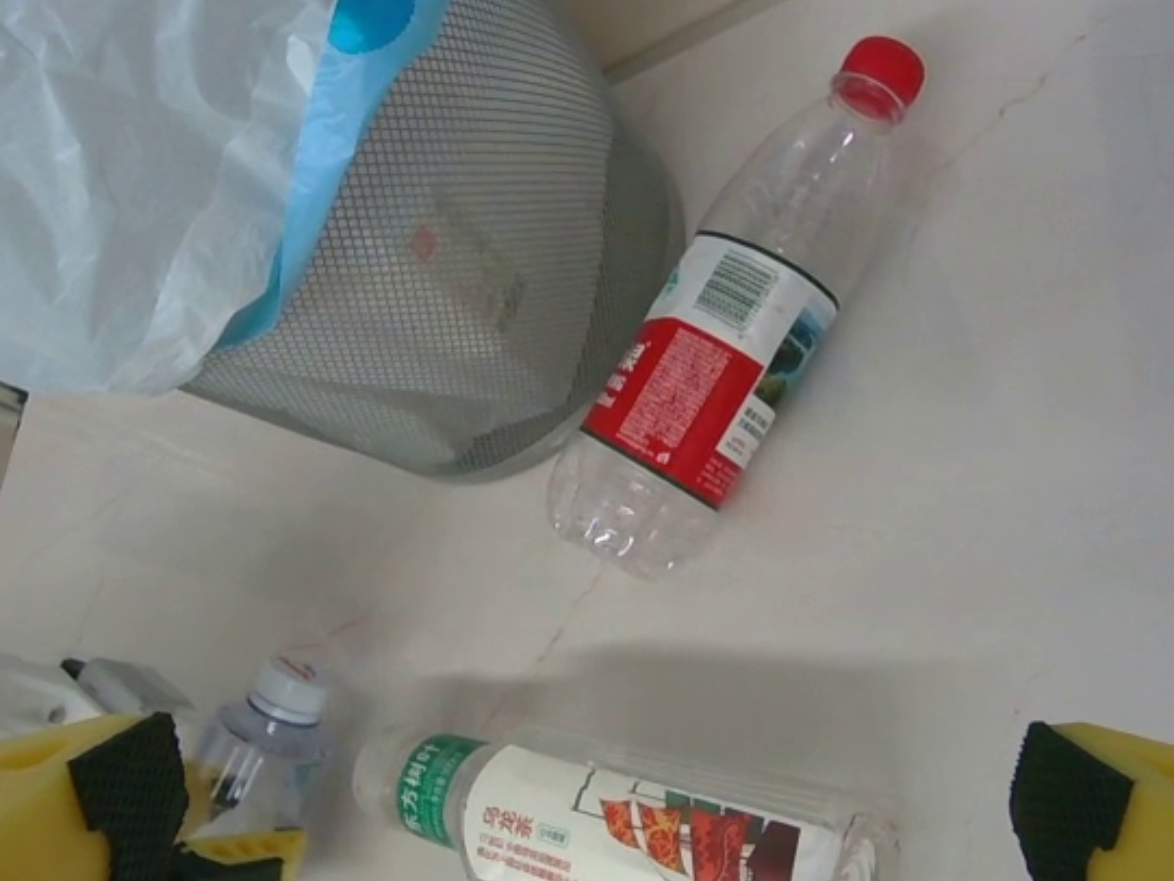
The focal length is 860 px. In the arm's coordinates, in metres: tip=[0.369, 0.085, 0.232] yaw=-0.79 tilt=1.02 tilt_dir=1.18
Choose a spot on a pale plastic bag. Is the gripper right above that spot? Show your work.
Pale plastic bag: pixel (100, 92)
Where the gripper would land: (969, 820)
Error right in the picture ≈ -0.113 m
Error up in the picture ≈ 0.143 m
Picture right, in the arm's axes = (cos(yaw), sin(yaw)) = (cos(-0.79), sin(-0.79)) = (0.704, -0.710)
Picture up, in the arm's axes = (-sin(yaw), cos(yaw)) = (0.710, 0.704)
Move = error right × picture right + error up × picture up = -0.113 × (0.704, -0.710) + 0.143 × (0.710, 0.704) = (0.022, 0.181) m
Goal = tip + move = (0.369, 0.085) + (0.022, 0.181) = (0.391, 0.266) m
Distance to move = √(0.022² + 0.181²) = 0.182 m
Lined up (within 0.02 m)? 0.182 ≥ 0.02, so no
